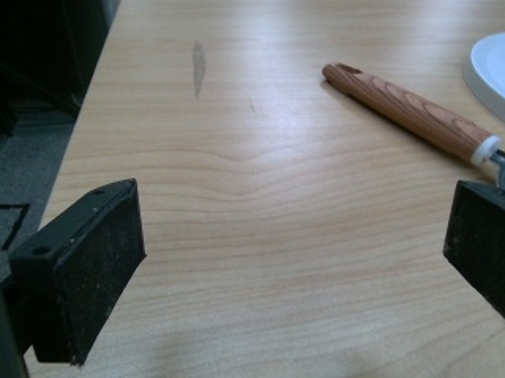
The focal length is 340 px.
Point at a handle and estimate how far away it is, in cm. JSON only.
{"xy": [436, 123], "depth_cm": 19.1}
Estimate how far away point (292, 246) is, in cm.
14.6
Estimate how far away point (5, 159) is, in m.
1.280
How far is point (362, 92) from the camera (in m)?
0.223
